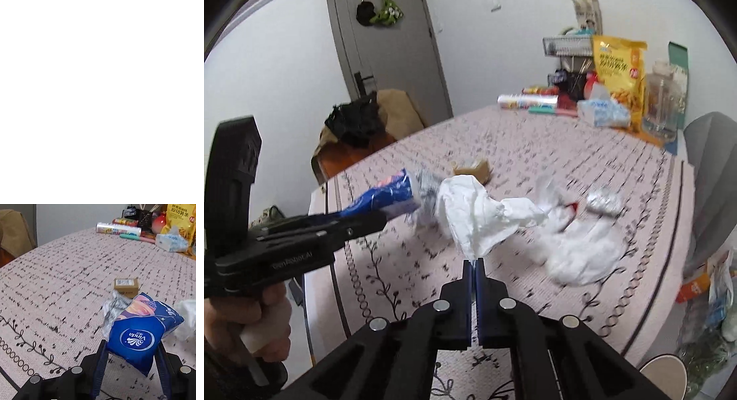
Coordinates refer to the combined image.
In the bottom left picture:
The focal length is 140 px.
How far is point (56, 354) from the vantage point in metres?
0.19

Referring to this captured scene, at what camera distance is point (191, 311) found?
0.13 metres

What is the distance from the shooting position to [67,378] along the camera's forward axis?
0.242ft

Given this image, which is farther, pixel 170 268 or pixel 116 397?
pixel 170 268

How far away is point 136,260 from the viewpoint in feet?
1.36

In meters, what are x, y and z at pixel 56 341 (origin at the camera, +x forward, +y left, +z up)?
(0.205, 0.064, -0.057)

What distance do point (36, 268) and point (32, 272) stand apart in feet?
0.07

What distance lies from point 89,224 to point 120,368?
4.326ft

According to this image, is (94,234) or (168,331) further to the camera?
(94,234)

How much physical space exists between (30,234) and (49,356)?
0.68 meters

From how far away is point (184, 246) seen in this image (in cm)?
51.9

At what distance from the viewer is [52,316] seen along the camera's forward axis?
0.24 metres

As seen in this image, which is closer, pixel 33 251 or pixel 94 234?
pixel 33 251

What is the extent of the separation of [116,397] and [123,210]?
1.04 meters

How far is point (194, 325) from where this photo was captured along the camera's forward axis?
0.429 feet

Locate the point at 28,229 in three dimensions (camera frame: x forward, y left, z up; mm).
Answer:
(607, 376, 359)

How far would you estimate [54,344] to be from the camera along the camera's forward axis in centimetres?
20.0

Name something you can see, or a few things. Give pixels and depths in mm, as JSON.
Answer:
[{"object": "blue Vinda tissue packet", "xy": [142, 335], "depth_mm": 102}, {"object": "small cardboard box", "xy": [126, 284], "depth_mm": 266}, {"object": "patterned tablecloth", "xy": [36, 297], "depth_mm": 275}, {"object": "crumpled printed paper", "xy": [115, 306], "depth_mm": 191}]
